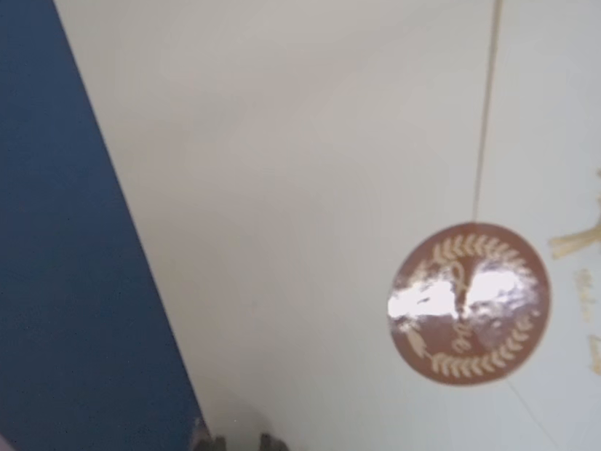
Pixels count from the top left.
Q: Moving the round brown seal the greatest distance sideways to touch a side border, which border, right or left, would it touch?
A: left
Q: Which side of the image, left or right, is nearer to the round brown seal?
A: right
